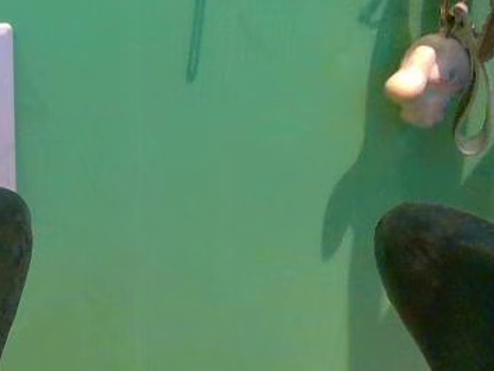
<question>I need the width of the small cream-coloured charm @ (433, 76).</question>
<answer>39 mm</answer>
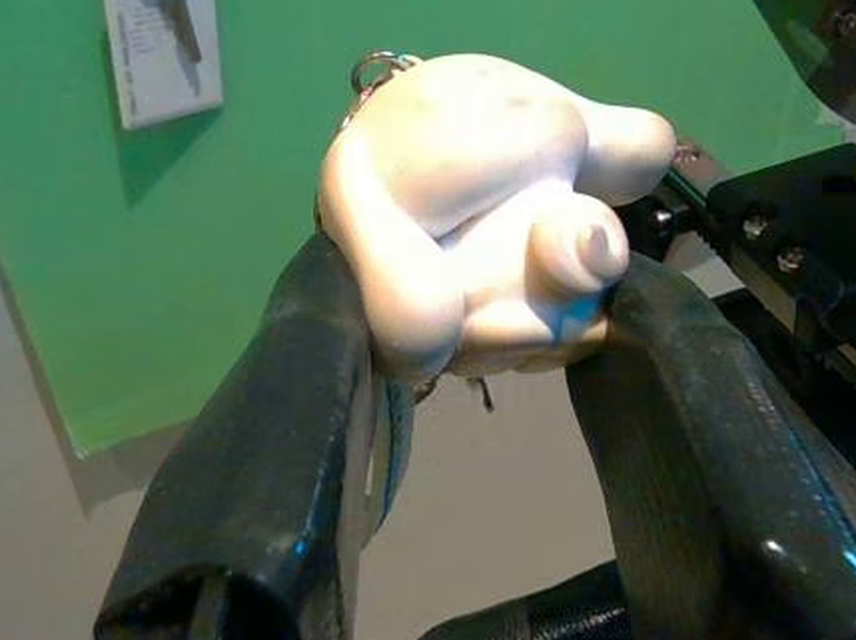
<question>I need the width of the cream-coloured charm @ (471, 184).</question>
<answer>35 mm</answer>
